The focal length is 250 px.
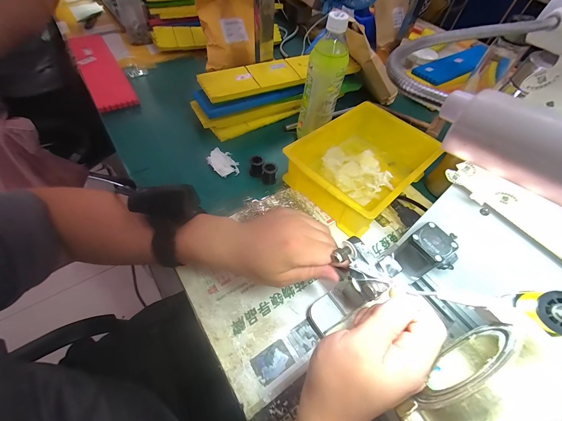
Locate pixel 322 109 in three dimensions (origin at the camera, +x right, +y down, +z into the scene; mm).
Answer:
(75, -182, 460)

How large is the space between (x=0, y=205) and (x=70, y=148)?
0.726m

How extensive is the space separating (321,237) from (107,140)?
0.879 metres

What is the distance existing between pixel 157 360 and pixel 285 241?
1.232ft

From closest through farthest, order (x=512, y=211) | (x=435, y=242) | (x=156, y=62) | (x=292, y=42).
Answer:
(x=512, y=211)
(x=435, y=242)
(x=156, y=62)
(x=292, y=42)

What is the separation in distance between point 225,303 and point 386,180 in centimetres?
34.9

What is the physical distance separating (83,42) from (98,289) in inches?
33.11

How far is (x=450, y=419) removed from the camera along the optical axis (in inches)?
5.97

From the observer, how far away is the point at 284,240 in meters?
0.251

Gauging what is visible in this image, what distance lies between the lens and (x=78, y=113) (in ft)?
2.425

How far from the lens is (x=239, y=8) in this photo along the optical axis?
0.617 metres

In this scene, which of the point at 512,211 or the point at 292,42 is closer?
the point at 512,211

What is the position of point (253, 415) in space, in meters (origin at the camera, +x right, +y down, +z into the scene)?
(-0.030, 0.218, 0.272)

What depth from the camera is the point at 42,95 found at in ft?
2.526

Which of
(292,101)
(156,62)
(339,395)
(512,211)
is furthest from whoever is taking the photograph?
(156,62)

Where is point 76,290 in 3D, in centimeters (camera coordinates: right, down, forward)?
(-79.4, 31.0, 98.5)

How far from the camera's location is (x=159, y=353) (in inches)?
17.83

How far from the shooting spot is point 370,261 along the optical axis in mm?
244

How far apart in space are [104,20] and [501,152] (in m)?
1.044

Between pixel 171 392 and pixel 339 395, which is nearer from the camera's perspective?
pixel 339 395

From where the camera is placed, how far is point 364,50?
1.690ft

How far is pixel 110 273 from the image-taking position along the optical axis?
3.373 ft

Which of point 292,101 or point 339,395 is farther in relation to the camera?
point 292,101
